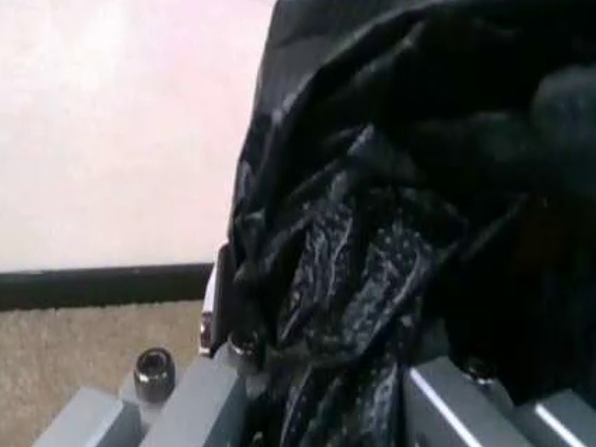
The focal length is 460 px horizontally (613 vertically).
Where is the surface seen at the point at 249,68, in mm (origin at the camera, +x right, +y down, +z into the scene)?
(-55, -129, 504)

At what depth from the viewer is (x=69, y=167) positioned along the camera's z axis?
48.1 cm

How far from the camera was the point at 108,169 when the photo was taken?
0.501 m

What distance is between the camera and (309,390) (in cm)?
8.7

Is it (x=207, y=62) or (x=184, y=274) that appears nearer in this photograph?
(x=207, y=62)

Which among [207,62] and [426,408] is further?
[207,62]

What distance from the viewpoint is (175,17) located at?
0.439m

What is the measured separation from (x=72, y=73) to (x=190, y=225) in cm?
22.1

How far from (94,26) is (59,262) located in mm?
250

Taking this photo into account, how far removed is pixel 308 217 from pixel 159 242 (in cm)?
53.0

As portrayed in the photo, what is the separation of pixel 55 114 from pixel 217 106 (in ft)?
0.569

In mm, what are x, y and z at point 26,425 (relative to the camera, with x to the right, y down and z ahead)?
(-313, 175, 482)

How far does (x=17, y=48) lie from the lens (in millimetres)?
394

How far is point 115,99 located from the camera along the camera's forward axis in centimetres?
46.0

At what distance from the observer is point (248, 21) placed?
18.59 inches

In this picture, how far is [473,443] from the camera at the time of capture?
7.3cm

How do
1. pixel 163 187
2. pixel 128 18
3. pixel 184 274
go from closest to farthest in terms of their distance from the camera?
pixel 128 18
pixel 163 187
pixel 184 274

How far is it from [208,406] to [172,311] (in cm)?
59.9

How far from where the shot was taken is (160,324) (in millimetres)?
628

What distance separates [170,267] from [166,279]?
0.015m

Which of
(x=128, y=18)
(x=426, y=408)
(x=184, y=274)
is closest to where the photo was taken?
(x=426, y=408)

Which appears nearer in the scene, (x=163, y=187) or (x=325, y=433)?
(x=325, y=433)

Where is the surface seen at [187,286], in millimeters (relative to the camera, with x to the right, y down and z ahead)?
(-164, 70, 655)
